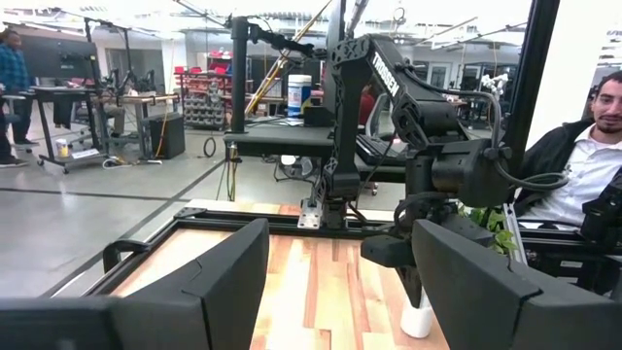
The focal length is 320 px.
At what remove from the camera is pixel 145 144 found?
3730 mm

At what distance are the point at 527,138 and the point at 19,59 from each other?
4346 mm

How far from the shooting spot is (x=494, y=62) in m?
4.280

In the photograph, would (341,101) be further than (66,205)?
No

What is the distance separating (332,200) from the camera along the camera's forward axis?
70.7 centimetres

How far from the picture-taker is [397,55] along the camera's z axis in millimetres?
498

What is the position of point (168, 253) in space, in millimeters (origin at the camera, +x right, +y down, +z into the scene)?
(-289, 150, 623)

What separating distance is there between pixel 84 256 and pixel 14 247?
478mm

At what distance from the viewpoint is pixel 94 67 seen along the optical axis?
11.645 ft

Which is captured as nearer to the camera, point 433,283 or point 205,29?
point 433,283

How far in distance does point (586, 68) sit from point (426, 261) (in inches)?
146.43

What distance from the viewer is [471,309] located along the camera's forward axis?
7.3 centimetres

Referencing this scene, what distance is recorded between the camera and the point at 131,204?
2.712 metres

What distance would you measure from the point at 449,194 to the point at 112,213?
111.11 inches

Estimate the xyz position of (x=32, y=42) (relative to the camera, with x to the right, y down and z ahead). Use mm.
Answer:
(-2831, -1366, 3136)

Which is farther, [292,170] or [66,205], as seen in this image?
[292,170]

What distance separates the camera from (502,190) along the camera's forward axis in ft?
1.143
